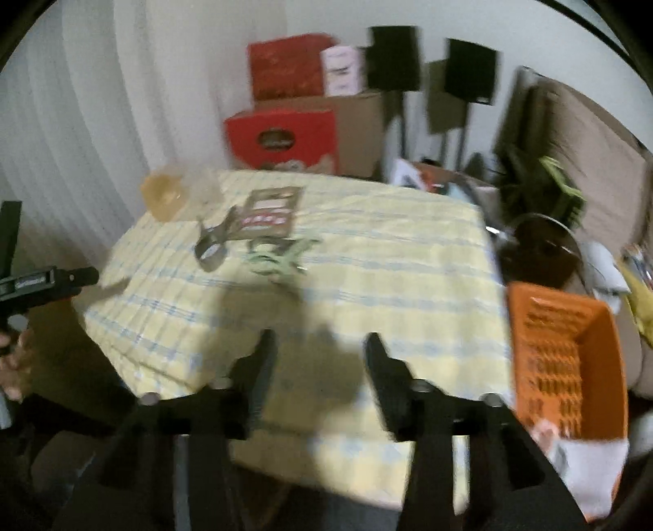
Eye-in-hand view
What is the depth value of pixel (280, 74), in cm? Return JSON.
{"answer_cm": 55.6}
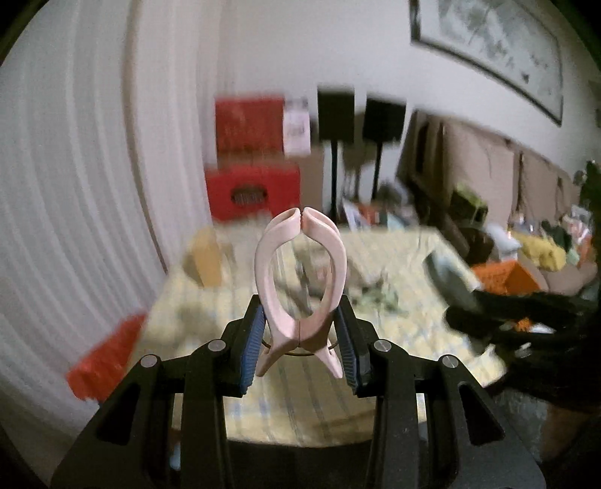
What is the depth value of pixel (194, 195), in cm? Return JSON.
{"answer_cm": 56.8}
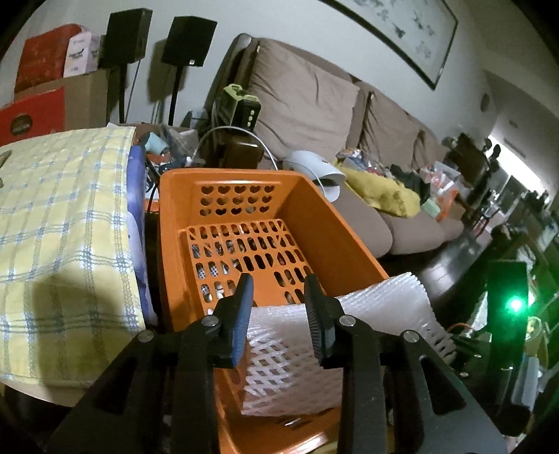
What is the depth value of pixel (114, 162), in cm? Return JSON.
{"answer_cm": 19.6}
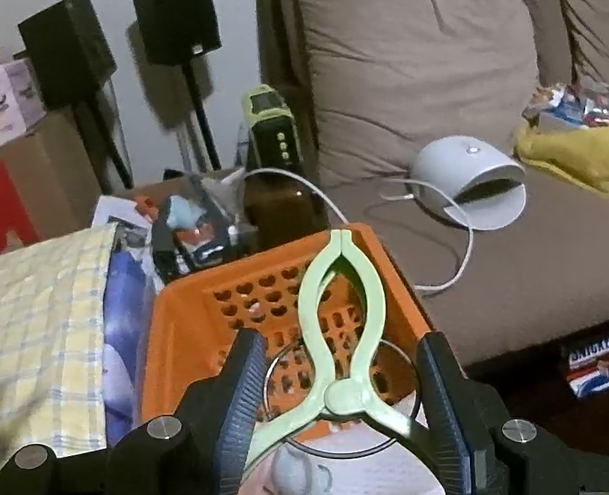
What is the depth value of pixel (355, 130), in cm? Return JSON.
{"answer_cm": 87.2}
